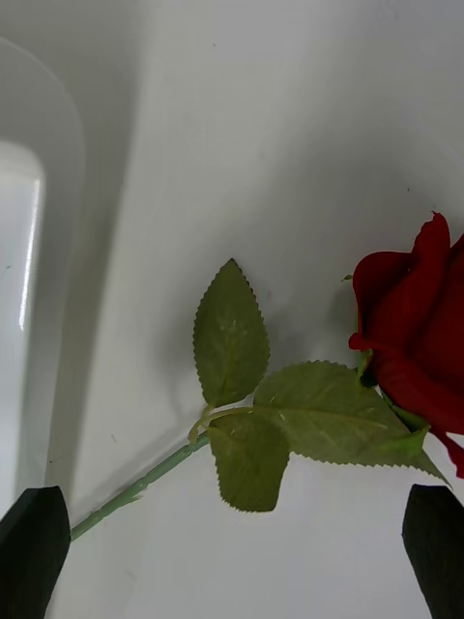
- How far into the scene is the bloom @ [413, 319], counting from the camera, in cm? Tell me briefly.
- From where the picture was taken, the bloom @ [413, 319] is about 10.8 centimetres away.
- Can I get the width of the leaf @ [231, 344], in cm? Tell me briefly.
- The real width of the leaf @ [231, 344] is roughly 3.0 centimetres.
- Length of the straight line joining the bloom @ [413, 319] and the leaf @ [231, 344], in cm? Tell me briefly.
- The distance from the bloom @ [413, 319] to the leaf @ [231, 344] is 6.8 centimetres.
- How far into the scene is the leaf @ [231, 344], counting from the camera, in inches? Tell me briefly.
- The leaf @ [231, 344] has a depth from the camera of 6.0 inches.
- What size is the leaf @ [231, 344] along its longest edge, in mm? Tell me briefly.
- The maximum extent of the leaf @ [231, 344] is roughly 49 millimetres.
